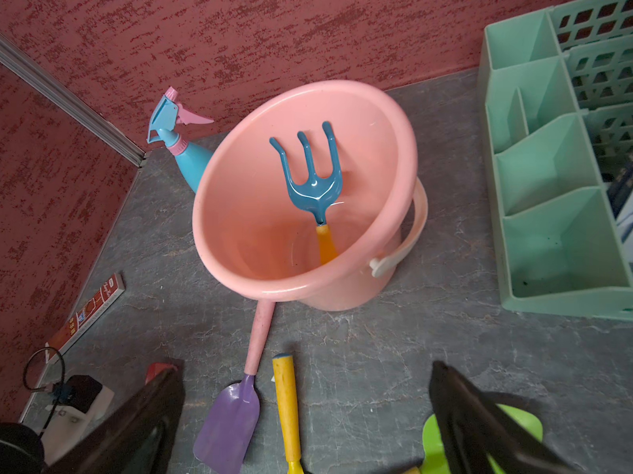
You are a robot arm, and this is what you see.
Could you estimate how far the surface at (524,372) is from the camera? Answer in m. 0.273 metres.
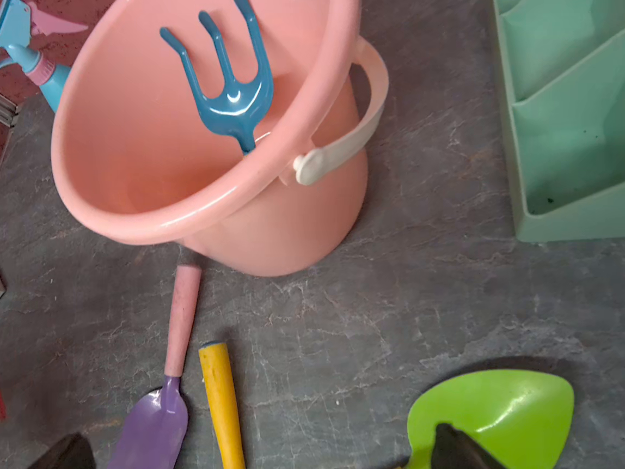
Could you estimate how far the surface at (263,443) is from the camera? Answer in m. 0.299 metres.
